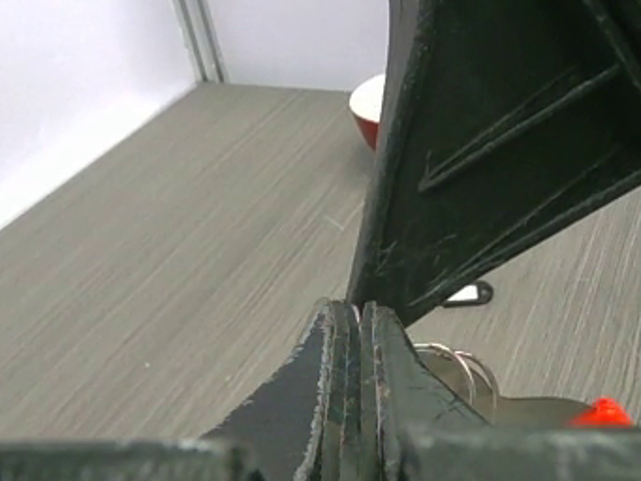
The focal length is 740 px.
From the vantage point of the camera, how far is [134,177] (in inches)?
29.35

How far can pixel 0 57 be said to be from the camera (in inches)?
28.37

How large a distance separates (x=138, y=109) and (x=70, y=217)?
0.22 meters

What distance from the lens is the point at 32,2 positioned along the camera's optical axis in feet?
2.43

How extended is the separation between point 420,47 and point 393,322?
5.5 cm

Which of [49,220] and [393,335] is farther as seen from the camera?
[49,220]

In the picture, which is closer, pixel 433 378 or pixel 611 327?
pixel 433 378

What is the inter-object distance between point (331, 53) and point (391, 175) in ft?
2.42

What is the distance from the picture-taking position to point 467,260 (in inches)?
6.38

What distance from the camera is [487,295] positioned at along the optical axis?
49.8cm

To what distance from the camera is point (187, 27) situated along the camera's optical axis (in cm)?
92.4

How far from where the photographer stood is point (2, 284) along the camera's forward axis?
0.63 meters

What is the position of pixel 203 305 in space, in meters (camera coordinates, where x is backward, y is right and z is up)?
(-0.556, -0.085, -0.048)

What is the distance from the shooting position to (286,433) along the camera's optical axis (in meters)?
0.08

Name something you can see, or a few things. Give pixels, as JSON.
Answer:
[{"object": "small black fob", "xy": [469, 295]}]

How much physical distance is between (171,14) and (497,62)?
824 mm

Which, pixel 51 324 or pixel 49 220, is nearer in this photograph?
pixel 51 324

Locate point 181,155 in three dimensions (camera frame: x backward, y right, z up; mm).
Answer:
(-771, -142, 88)
